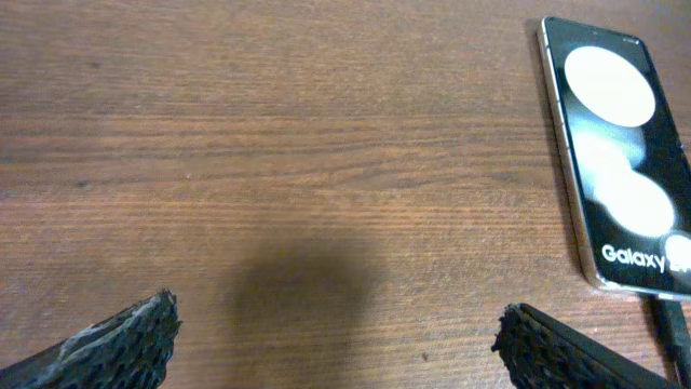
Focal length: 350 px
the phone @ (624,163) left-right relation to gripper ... right
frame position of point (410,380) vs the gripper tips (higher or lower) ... lower
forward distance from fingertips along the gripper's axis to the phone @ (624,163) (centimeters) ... 9.4
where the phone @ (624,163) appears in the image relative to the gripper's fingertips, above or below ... above
